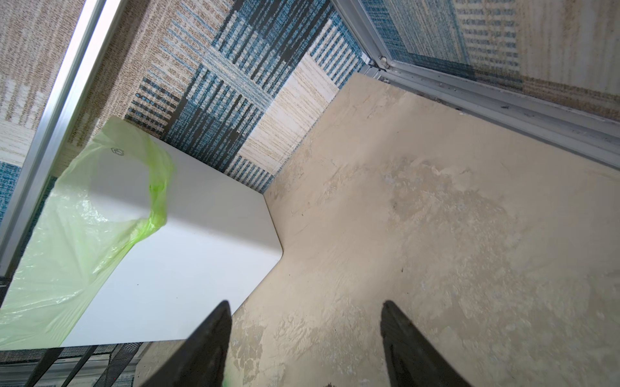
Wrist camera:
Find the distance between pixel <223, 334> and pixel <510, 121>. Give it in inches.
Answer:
14.8
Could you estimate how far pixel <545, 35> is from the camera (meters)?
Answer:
0.209
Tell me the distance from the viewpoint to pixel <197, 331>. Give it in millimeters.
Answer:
74
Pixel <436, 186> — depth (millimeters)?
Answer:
275
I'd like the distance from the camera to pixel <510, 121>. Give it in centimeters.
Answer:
27.8
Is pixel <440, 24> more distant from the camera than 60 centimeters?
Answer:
No.
